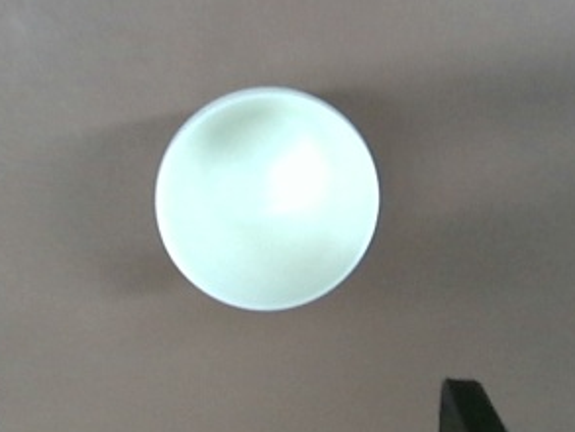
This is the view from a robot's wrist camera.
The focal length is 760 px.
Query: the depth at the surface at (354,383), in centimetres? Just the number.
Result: 36.9
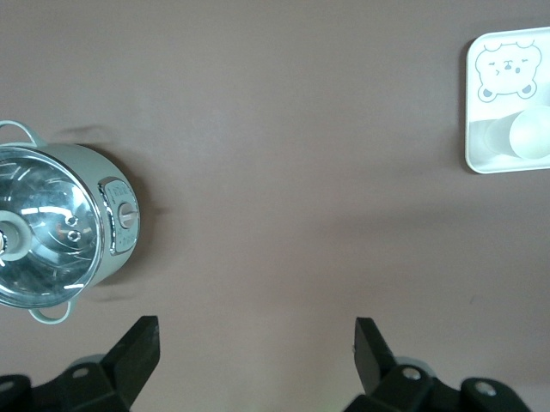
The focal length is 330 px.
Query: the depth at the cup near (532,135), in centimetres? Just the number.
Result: 49.6
